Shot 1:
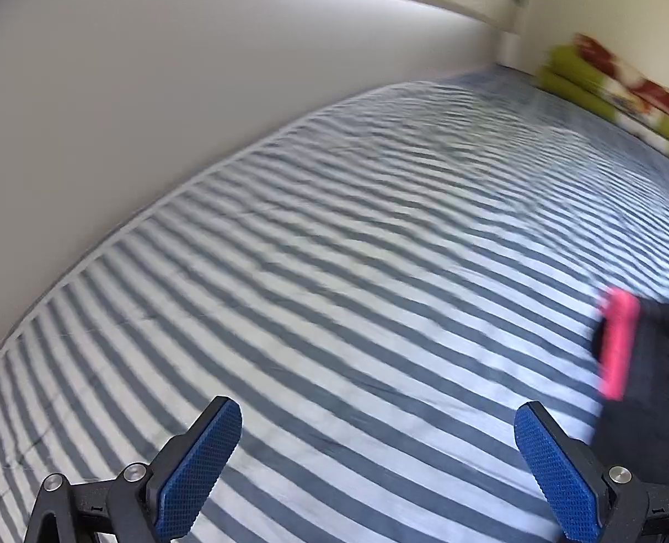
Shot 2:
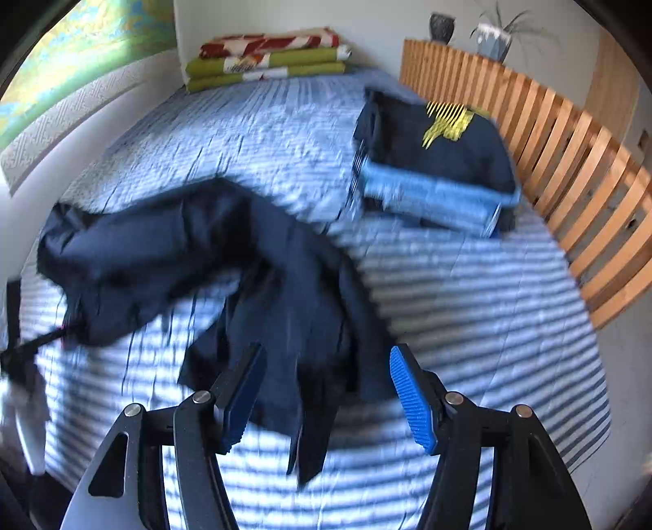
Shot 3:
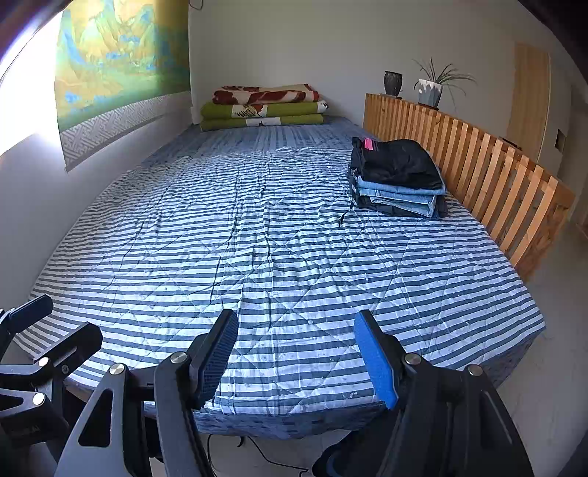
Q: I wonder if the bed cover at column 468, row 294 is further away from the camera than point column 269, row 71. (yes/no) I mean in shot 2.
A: No
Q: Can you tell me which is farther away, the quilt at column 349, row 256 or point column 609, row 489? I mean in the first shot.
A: The quilt at column 349, row 256
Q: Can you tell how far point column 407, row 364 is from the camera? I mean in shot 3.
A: ~7.4 centimetres
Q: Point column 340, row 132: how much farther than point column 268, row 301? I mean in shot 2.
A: ~23.0 centimetres
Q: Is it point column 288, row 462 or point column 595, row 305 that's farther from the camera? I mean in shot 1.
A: Point column 595, row 305
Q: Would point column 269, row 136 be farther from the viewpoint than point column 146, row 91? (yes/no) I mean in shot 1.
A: Yes
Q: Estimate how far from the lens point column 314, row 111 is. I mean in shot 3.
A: ~144.2 centimetres
